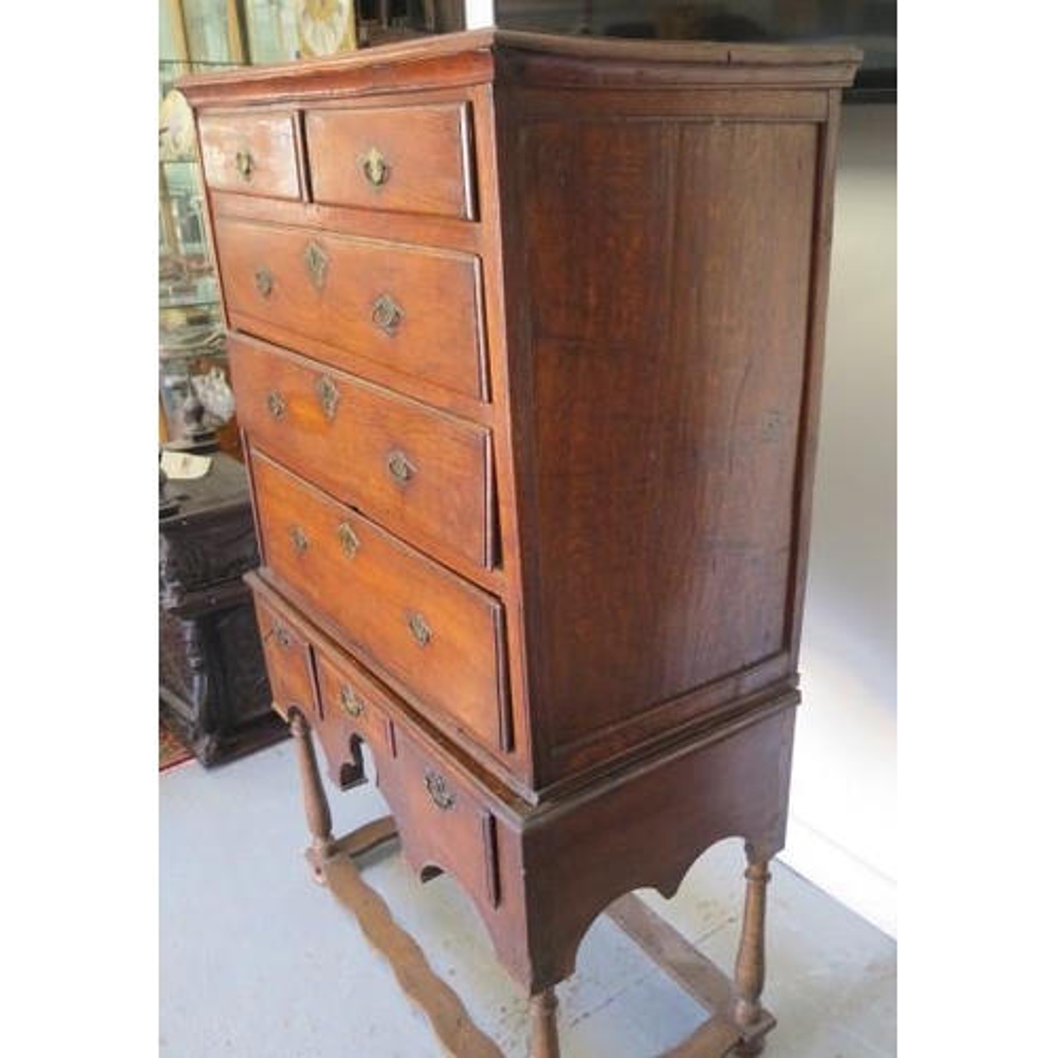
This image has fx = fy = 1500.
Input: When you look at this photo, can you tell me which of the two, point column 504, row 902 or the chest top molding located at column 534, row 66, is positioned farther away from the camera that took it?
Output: point column 504, row 902
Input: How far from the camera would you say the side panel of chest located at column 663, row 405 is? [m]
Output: 2.30
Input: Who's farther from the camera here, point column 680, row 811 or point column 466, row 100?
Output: point column 680, row 811
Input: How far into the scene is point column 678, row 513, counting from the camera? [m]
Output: 2.39
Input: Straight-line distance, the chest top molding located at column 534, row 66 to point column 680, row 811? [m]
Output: 1.27
